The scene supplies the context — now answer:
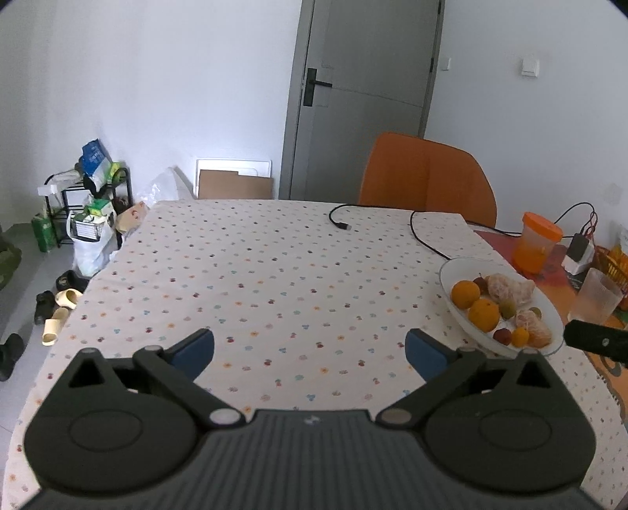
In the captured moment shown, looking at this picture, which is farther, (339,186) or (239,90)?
(339,186)

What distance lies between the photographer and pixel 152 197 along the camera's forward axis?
1458 millimetres

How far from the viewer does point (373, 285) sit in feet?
1.269

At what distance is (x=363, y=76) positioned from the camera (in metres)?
1.465

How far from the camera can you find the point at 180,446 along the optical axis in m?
0.046

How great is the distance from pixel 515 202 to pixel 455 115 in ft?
2.209

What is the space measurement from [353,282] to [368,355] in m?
0.124

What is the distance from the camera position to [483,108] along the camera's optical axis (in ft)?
3.653

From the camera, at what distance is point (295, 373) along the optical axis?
0.841ft

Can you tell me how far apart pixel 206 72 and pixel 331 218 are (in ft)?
4.686

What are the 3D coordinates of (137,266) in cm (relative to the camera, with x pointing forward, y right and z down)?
(35.3, -24.2, 0.6)

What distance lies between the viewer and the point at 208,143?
1.575 metres

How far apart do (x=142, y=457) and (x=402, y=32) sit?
2.016m

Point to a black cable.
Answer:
(429, 246)

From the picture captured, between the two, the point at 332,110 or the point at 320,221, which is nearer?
the point at 320,221

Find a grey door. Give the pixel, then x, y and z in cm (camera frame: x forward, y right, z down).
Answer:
[365,79], at (147.5, 31.6, -109.5)

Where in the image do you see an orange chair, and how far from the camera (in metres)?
(426, 181), 0.833 metres

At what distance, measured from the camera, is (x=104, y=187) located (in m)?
1.385

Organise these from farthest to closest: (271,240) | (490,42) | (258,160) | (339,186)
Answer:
(339,186) → (258,160) → (490,42) → (271,240)

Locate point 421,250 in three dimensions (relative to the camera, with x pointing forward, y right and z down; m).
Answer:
(0.492, 0.192, -0.023)
